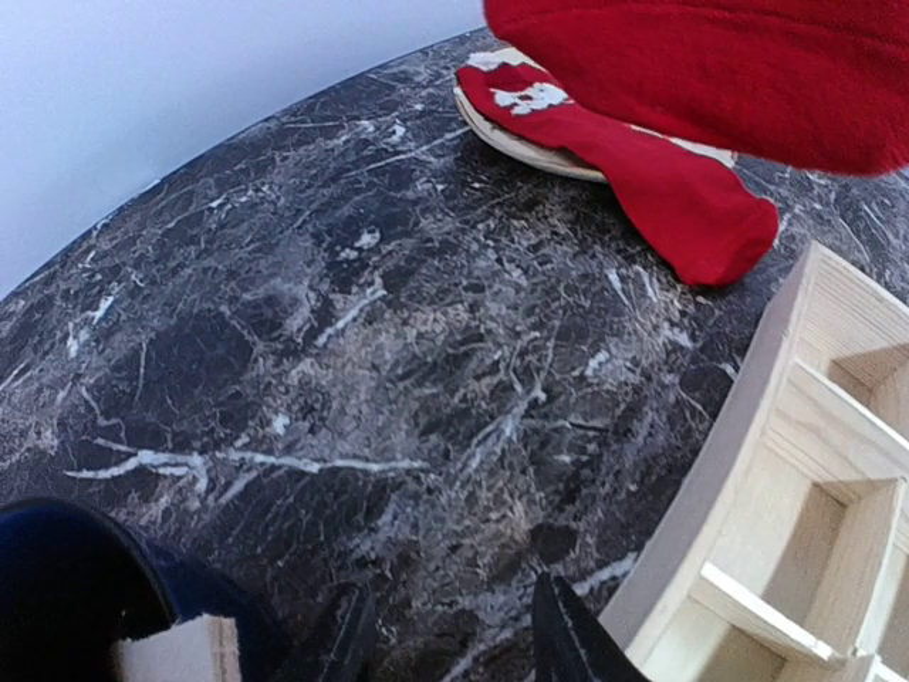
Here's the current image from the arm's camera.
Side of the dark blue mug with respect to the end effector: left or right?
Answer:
That's left.
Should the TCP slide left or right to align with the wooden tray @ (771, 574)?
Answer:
Right, no doubt.
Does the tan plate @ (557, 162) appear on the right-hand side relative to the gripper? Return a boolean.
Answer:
True
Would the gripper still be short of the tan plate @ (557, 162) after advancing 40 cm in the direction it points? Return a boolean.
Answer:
False
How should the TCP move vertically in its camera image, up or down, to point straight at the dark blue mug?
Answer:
Down, in its own frame.
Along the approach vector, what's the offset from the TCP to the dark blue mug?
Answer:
About 1.3 cm, forward only.
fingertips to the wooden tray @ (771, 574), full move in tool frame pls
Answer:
Shift 12.8 cm to the right, 5.9 cm down and 3.6 cm forward.
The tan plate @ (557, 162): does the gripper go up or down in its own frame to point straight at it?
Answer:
In gripper coordinates, the vertical direction toward the tan plate @ (557, 162) is up.
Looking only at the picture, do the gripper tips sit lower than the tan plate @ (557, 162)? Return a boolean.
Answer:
True.
